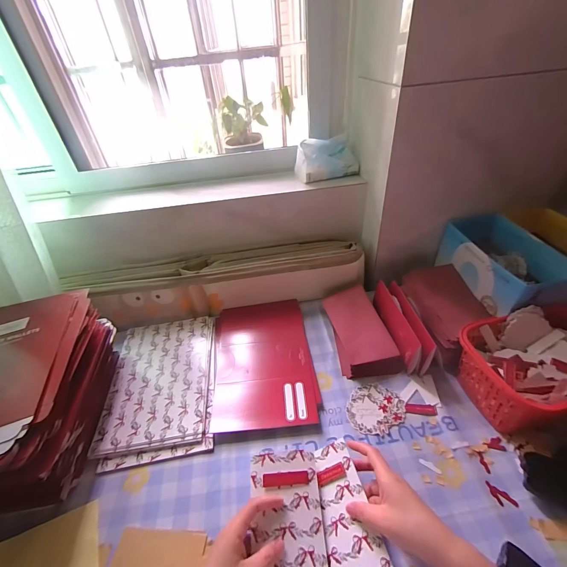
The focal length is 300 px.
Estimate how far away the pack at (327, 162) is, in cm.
66.7
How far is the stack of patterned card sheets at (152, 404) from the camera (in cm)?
54.8
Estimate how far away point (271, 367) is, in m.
0.575
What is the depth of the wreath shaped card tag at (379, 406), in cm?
49.0
